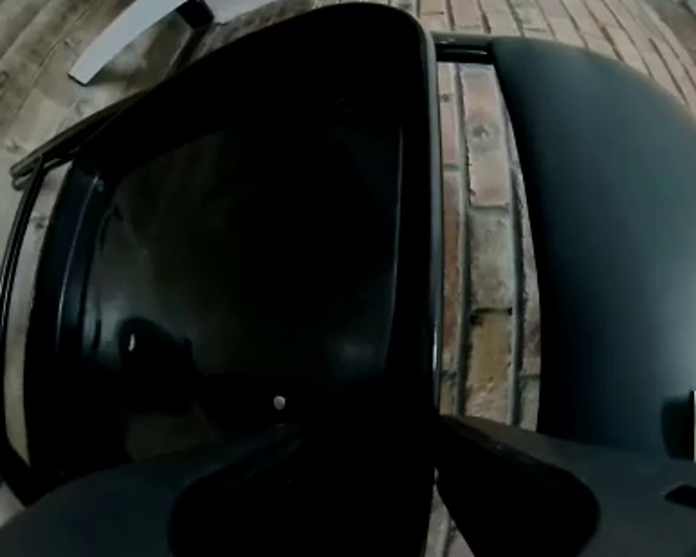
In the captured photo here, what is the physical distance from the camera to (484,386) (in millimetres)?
238

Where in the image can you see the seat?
[260,262]

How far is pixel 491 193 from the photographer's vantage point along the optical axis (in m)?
0.274

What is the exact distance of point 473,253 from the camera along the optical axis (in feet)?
0.880

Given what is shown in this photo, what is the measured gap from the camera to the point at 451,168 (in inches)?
11.61

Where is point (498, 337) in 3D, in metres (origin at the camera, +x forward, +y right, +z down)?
(0.243, 0.150, 0.060)

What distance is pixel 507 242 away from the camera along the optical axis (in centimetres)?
25.8

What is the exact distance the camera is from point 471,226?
10.80 inches

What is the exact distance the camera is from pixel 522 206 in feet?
0.853

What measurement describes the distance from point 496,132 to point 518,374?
28.6cm

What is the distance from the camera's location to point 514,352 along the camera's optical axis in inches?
9.24

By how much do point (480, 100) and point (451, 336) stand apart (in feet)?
1.019

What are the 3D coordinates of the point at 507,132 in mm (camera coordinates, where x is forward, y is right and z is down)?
(281, 193, -185)
